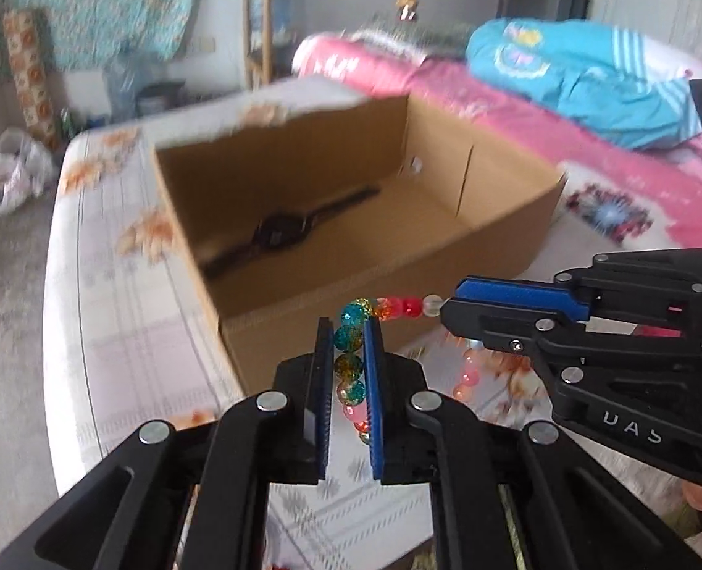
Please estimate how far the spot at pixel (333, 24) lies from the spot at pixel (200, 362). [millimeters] 2319 millimeters
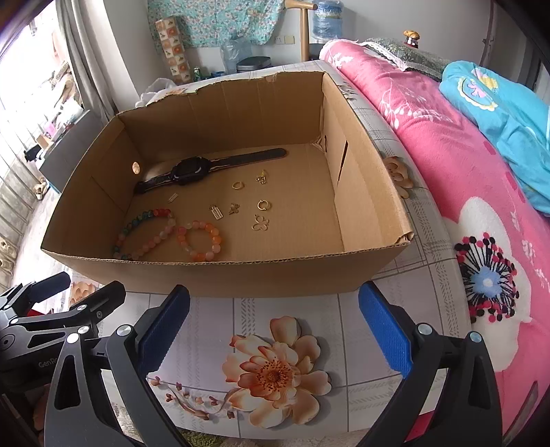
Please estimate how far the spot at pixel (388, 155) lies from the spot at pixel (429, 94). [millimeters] 354 millimeters
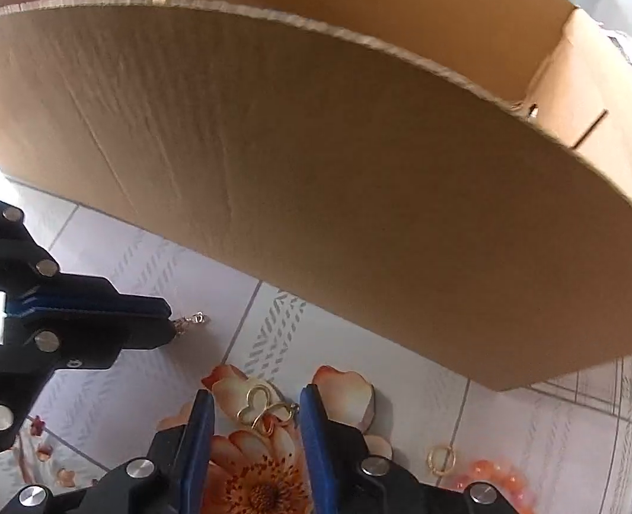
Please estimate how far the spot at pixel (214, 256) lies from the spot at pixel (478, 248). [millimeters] 103 millimeters
